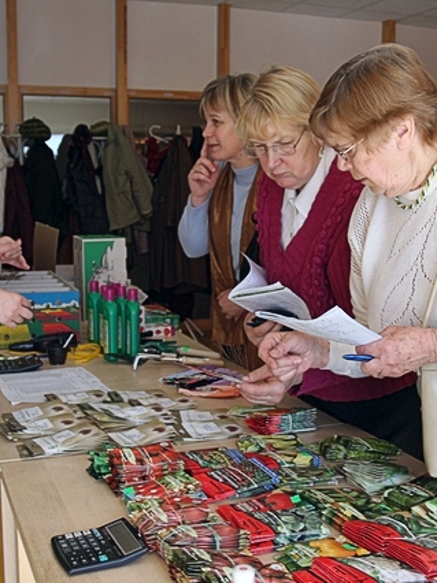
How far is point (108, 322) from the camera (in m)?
2.627
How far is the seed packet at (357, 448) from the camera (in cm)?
158.9
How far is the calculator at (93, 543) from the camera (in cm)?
119.4
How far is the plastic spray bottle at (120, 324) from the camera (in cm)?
261.9
